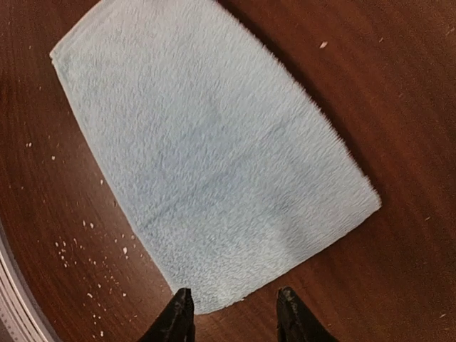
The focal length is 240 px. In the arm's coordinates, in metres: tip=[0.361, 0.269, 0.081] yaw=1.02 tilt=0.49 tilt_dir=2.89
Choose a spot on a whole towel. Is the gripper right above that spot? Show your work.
Whole towel: pixel (235, 182)
Spot straight below the gripper: (249, 258)
Offset right in the picture ≈ -0.008 m
Offset up in the picture ≈ 0.050 m
Picture right, in the arm's axes = (cos(yaw), sin(yaw)) = (cos(1.02), sin(1.02)) = (0.523, 0.852)
Picture up, in the arm's axes = (-sin(yaw), cos(yaw)) = (-0.852, 0.523)
Move = offset right · picture right + offset up · picture up = -0.008 · (0.523, 0.852) + 0.050 · (-0.852, 0.523) = (-0.047, 0.019) m
New position = tip + move = (0.361, 0.269) + (-0.047, 0.019) = (0.314, 0.288) m
Distance to move = √((-0.047)² + 0.019²) = 0.051 m
Lined up (within 0.02 m)? 0.051 ≥ 0.02, so no
